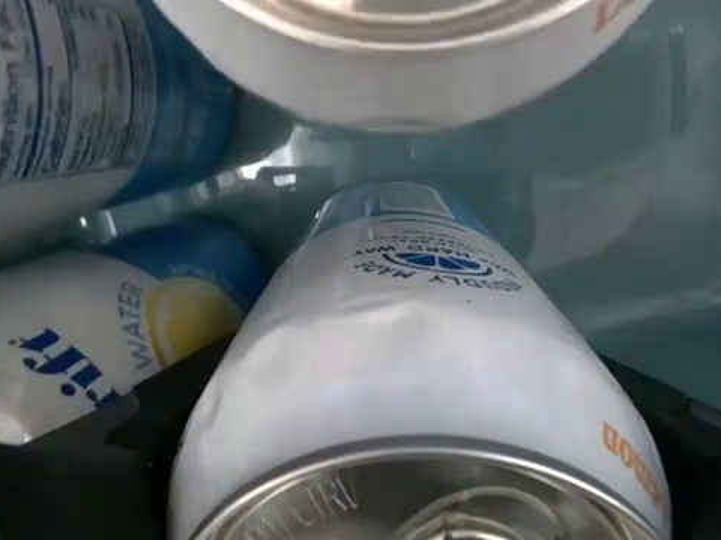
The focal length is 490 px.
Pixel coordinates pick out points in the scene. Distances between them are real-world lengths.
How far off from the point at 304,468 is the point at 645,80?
0.154 meters

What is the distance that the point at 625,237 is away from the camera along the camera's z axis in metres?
0.158

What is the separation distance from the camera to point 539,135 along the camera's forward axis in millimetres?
153

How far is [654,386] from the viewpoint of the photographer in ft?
0.260

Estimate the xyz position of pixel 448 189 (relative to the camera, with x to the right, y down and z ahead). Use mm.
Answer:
(27, -25, 153)

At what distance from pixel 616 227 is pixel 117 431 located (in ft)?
0.502

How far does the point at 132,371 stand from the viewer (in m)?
0.076

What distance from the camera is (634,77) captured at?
14.7 centimetres

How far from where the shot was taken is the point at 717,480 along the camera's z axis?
0.192 ft

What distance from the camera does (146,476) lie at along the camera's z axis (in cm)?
6.0

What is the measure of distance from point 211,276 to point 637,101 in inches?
5.32

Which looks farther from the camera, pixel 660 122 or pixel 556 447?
pixel 660 122

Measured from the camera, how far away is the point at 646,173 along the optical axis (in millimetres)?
154

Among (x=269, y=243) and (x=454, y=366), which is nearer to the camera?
(x=454, y=366)

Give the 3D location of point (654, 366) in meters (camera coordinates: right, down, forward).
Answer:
(0.094, 0.031, 0.157)

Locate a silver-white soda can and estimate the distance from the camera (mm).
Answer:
(422, 375), 50 mm

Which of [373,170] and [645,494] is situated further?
[373,170]

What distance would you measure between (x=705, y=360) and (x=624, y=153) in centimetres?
6.9
